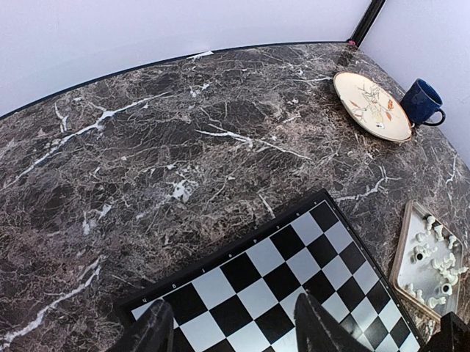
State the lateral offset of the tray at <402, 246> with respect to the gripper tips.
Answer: Something like 24.9 cm right.
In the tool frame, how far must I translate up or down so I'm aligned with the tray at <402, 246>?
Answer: The gripper should go 12.6 cm down.
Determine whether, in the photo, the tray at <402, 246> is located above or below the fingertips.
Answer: The tray at <402, 246> appears above the fingertips in the photo.
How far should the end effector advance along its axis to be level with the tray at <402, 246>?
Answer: Around 17.0 cm forward.
